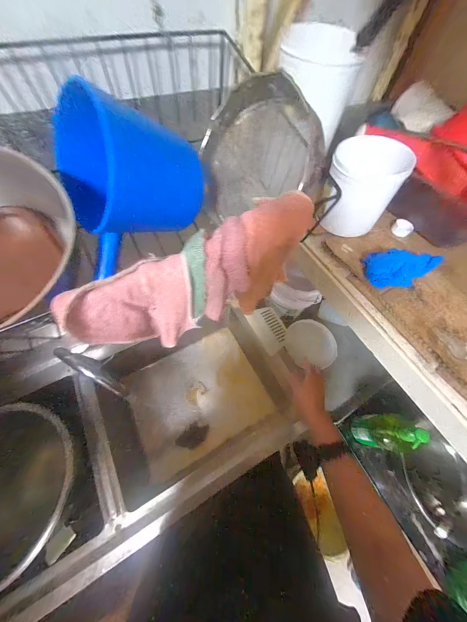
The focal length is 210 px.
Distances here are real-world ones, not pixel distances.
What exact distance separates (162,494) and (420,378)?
2.111ft

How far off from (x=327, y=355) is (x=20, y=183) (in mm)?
894

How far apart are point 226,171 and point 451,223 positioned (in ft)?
1.39

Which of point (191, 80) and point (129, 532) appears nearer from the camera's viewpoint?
point (191, 80)

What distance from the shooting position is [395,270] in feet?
1.12

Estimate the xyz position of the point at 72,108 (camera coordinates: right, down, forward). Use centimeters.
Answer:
(-16.3, -20.5, 21.3)

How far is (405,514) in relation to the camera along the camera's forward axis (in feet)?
2.07

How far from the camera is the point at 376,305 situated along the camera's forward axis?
0.35 m

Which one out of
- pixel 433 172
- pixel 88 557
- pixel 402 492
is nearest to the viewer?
pixel 433 172

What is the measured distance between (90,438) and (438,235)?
3.058 ft

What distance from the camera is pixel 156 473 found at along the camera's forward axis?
70.3 centimetres

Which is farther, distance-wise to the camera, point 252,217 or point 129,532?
point 129,532

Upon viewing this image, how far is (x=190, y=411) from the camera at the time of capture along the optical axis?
81.1 centimetres

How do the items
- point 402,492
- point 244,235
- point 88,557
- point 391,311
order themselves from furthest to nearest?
point 402,492 > point 88,557 > point 391,311 > point 244,235

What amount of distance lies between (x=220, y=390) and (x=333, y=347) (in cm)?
48.0

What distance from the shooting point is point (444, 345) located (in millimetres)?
320

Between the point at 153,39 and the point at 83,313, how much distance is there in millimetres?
406

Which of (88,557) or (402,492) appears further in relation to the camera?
(402,492)

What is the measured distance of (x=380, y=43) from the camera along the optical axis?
449 mm

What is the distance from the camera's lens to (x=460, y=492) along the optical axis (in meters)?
0.60

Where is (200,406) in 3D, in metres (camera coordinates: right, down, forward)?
(-0.128, 0.373, 0.818)

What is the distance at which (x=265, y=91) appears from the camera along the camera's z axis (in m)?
0.28

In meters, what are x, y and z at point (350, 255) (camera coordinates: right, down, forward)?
(0.222, -0.106, 0.399)
